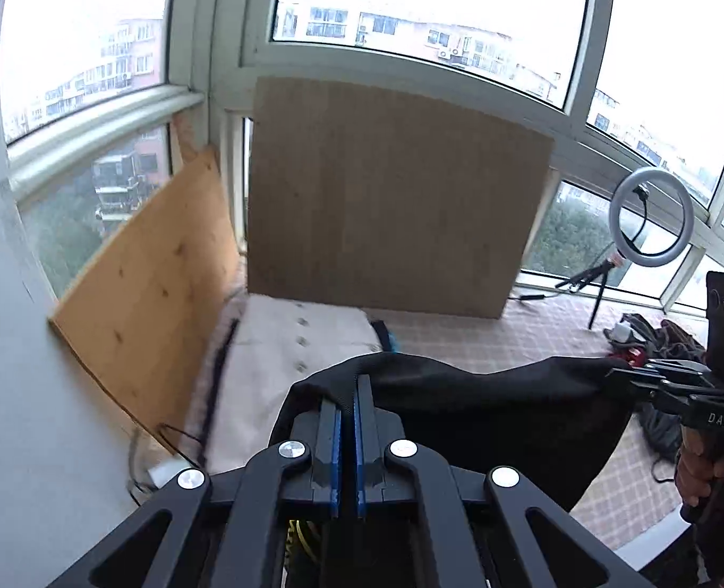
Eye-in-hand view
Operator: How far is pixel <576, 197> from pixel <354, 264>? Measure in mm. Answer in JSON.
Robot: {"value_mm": 606}
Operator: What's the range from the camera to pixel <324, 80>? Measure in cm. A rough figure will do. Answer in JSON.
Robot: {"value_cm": 41}
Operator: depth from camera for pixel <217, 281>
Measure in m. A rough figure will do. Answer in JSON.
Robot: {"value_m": 0.54}
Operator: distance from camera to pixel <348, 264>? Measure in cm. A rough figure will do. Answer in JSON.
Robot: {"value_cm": 59}
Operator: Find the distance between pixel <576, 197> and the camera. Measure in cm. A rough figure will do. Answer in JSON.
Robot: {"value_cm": 68}
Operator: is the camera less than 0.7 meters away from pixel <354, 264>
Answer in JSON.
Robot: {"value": true}
